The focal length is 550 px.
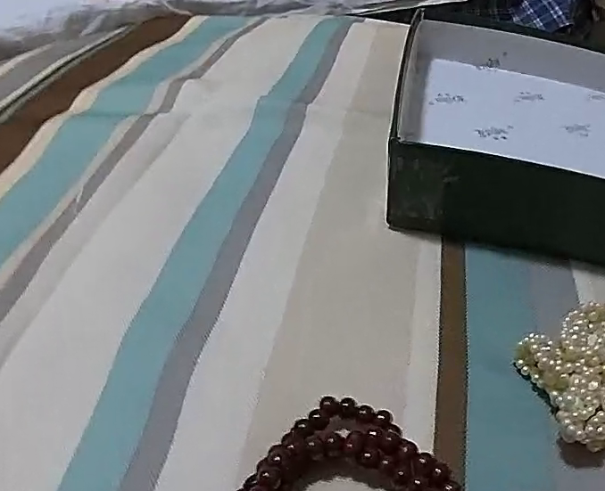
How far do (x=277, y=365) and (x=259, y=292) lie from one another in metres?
0.031

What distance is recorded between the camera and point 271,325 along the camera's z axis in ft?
0.529

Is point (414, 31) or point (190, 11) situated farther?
point (190, 11)

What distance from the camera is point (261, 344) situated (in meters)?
0.156

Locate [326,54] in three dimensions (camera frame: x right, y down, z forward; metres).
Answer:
(0.014, -0.127, 0.348)

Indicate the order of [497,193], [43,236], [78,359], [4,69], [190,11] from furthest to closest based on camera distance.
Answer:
[190,11], [4,69], [43,236], [497,193], [78,359]

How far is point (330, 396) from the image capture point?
135 millimetres

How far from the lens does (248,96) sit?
29.2cm

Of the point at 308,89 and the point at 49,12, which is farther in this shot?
the point at 49,12

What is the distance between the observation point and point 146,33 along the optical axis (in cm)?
43.7

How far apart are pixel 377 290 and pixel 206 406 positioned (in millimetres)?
66

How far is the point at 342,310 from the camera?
6.54 inches

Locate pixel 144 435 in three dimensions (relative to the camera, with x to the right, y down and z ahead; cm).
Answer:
(-4.2, 4.7, 13.2)

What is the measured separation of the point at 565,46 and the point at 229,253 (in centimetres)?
27.5

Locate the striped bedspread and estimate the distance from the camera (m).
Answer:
(112, 293), 0.175 m

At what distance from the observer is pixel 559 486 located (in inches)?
4.59

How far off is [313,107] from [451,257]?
129 millimetres

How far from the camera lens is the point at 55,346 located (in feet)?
0.517
